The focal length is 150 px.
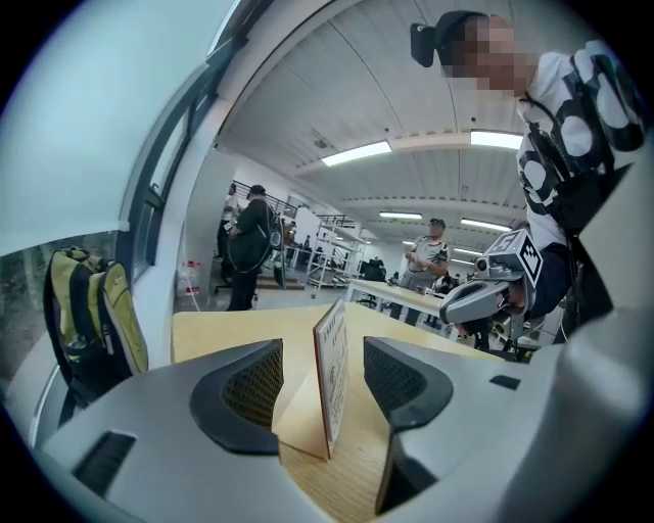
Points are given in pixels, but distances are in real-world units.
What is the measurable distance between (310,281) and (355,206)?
2.63 meters

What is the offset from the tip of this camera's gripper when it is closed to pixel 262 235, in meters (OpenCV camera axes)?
(-0.576, -0.321, 1.198)

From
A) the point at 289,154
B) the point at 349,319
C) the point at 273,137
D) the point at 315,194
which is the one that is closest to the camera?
the point at 349,319

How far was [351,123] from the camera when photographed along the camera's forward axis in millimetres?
1731

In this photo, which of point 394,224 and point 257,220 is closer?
point 257,220

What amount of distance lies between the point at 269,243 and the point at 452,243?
6290mm

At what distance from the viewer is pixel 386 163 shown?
2459 mm

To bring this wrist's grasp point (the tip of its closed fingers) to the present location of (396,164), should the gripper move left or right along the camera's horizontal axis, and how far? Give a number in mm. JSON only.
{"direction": "right", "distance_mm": 1290}

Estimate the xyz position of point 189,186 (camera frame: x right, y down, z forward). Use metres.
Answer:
(-1.481, -0.861, 1.248)

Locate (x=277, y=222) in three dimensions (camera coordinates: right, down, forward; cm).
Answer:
(-44.6, -39.9, 136.2)

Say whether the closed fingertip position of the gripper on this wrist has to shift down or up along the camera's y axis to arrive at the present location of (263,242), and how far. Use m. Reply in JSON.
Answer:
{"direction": "up", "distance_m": 0.258}

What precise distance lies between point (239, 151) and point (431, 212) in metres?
4.84

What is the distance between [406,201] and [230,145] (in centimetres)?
417.2

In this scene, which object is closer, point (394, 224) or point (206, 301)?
point (206, 301)

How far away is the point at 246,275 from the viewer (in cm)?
133.3

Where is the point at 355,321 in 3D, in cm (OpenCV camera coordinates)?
(8.8, 16.9, 44.6)

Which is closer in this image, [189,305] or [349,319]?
[349,319]

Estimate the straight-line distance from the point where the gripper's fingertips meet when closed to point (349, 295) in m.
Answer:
1.31

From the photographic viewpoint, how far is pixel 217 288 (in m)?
1.94

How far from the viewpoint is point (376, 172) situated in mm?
2794

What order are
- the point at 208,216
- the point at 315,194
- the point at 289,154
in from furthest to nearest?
the point at 315,194
the point at 289,154
the point at 208,216

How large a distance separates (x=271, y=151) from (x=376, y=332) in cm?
375.9

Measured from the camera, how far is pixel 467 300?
0.505ft

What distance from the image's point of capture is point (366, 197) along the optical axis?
4072 mm

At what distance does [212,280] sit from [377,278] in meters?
3.28

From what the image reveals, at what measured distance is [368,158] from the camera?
2455mm

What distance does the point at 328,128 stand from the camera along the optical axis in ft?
6.31
